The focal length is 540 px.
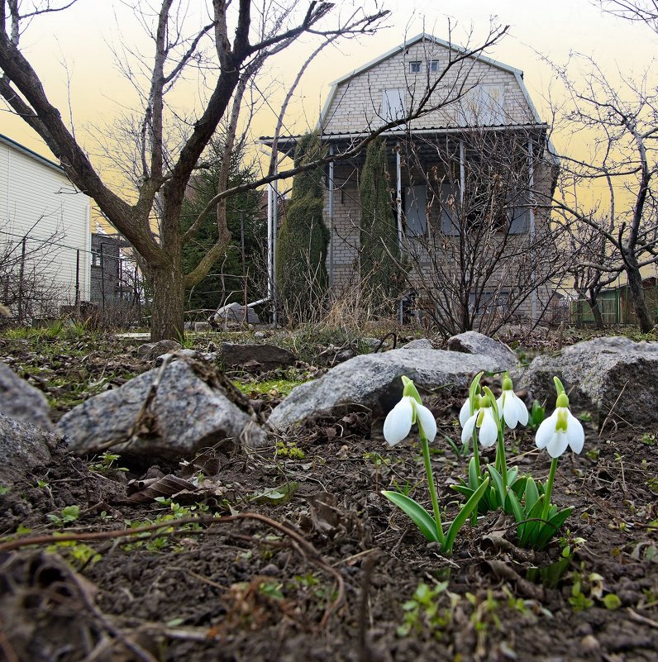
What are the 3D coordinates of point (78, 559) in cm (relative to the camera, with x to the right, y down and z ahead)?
(-61, 55, 132)

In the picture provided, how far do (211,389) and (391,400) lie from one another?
3.96ft

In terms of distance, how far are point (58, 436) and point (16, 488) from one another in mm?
548

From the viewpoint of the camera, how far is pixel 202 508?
185 centimetres

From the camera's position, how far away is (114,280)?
67.4ft

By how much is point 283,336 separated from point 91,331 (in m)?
3.89

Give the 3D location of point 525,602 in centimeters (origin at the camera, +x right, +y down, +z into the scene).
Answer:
(44, 61, 122)

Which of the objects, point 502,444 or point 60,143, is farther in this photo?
point 60,143

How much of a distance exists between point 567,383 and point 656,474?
1.22 m

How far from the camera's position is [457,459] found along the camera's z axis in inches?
111

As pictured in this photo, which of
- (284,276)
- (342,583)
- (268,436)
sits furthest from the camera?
(284,276)

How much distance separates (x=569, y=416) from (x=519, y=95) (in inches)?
674

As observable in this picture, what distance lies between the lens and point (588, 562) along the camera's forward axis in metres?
1.44

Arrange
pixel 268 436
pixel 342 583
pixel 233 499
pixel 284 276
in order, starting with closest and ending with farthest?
pixel 342 583
pixel 233 499
pixel 268 436
pixel 284 276

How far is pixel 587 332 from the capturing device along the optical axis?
1026cm

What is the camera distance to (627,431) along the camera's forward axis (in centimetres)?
316

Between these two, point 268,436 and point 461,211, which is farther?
point 461,211

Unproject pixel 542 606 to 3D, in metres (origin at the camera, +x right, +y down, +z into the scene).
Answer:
(0.49, 0.63, 1.23)

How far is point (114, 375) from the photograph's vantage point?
15.9ft

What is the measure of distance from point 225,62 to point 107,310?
6.28m

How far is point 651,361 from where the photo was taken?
331 cm

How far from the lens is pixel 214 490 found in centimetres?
204
